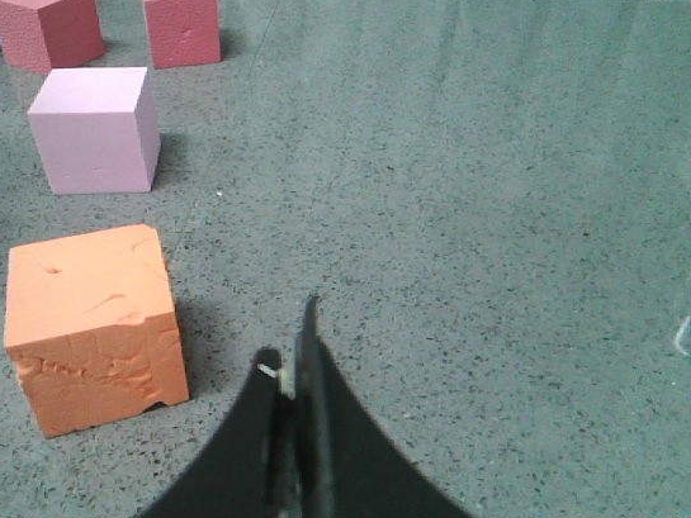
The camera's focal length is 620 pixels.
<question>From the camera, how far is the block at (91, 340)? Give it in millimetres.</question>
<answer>The camera is 241mm from the block at (91, 340).</answer>
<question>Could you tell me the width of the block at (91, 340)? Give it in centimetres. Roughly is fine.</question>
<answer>Best guess: 6cm.</answer>
